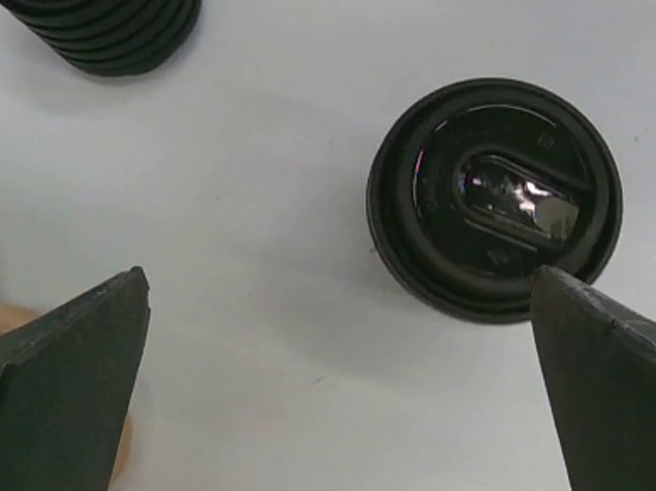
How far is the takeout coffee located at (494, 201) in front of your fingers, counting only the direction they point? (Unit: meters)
Roughly 0.062 m.
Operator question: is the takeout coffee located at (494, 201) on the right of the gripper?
yes
